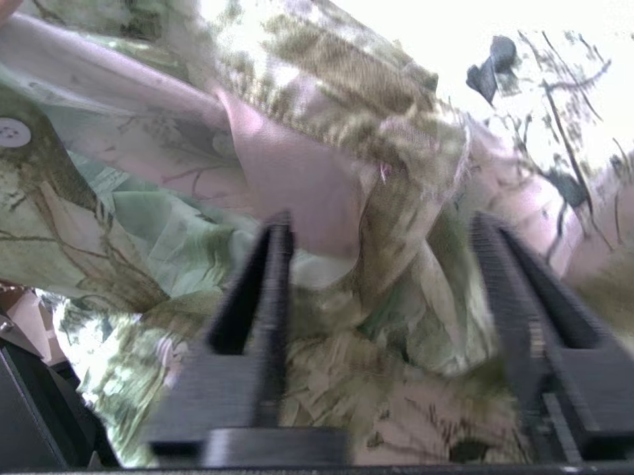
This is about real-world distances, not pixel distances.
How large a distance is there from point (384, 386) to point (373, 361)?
0.046 ft

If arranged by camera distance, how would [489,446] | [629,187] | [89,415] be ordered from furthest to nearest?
1. [89,415]
2. [489,446]
3. [629,187]

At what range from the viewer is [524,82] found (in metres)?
0.200

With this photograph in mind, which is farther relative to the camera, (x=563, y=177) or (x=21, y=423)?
(x=21, y=423)

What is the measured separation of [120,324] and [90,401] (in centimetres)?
8.0

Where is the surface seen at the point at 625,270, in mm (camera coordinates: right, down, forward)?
(133, 14, 172)

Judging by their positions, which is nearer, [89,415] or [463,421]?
[463,421]

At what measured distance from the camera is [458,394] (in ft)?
0.672

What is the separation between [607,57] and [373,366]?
189 mm

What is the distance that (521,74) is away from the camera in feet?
0.659

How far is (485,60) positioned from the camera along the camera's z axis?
0.685 feet

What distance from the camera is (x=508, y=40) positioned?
20.4 centimetres

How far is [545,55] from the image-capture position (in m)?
0.196

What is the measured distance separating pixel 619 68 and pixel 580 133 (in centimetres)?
3.2

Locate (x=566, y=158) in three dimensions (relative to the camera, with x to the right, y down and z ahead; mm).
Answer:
(117, -37, 189)

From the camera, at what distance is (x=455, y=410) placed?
0.673 feet

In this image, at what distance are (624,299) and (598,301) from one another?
1.0 cm

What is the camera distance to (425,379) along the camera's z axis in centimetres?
21.3

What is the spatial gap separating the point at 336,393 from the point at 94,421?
1.211 ft

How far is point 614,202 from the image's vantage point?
177 mm

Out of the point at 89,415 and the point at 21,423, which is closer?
the point at 21,423

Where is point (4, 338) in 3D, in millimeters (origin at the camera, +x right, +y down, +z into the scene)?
(-334, 109, 482)

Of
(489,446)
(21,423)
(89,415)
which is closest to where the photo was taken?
(489,446)
